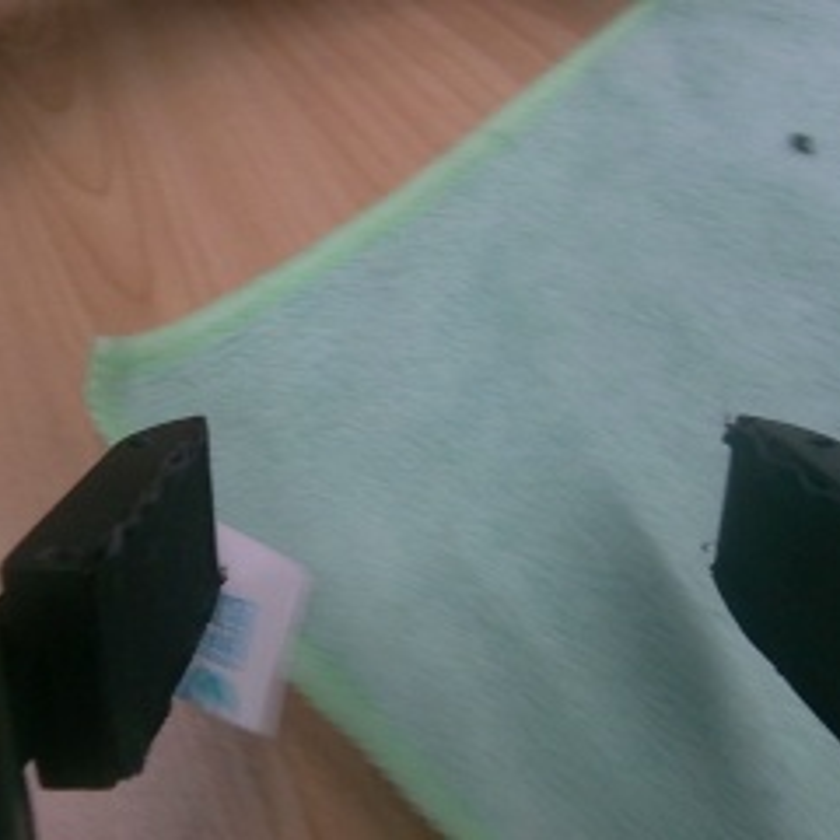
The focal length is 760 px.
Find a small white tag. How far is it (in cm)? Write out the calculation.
Location: (236, 673)
Edges: (224, 720), (267, 547)
Size in pixels = √((267 − 224)² + (720 − 547)²) = 178 px
True size ≈ 3.0 cm
Distance = focal length × true size / size in pixels = 760 × 3.0 / 178 = 12.8 cm
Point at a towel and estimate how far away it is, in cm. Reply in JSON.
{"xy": [785, 218], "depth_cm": 16.1}
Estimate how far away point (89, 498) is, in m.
0.08
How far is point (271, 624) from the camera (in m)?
0.13
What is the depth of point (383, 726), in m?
0.12
